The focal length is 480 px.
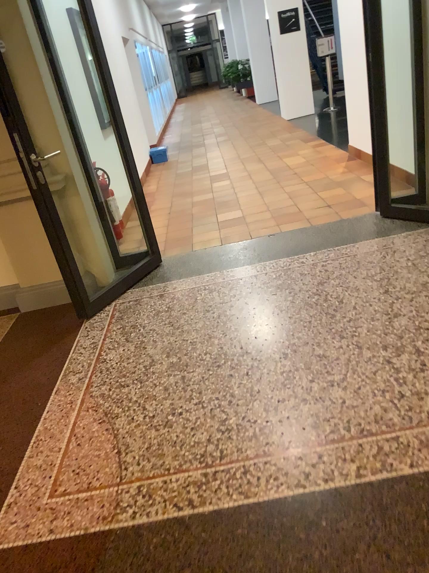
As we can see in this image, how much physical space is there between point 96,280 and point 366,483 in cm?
243

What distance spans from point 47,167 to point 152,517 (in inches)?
93.9

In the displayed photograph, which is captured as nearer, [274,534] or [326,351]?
[274,534]

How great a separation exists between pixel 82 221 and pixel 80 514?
2.18 metres

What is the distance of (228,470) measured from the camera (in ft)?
5.69

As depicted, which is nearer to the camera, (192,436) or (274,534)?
(274,534)

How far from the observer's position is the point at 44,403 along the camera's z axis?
7.78ft

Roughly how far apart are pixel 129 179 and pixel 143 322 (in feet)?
3.64

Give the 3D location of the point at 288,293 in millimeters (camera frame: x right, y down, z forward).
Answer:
(453, 78, 2879)

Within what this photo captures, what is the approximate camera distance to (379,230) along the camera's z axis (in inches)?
138

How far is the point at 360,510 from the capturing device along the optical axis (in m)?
1.48

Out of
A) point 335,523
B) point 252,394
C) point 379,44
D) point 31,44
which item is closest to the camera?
point 335,523

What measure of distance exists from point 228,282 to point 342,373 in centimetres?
127

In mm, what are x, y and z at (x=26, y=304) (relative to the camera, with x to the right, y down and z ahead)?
(-1376, 178, 3506)

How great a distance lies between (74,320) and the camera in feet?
10.4

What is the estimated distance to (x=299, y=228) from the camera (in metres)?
3.86

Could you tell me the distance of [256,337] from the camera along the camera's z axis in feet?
8.22

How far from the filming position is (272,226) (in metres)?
4.03

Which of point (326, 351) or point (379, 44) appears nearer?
point (326, 351)

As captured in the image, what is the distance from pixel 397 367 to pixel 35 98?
2.66m

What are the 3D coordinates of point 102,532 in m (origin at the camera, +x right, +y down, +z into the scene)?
(-0.37, 0.85, 1.60)

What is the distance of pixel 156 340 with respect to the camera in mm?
2707

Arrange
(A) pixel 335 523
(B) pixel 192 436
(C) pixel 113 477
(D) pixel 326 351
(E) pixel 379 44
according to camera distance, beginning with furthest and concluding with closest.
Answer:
(E) pixel 379 44 → (D) pixel 326 351 → (B) pixel 192 436 → (C) pixel 113 477 → (A) pixel 335 523
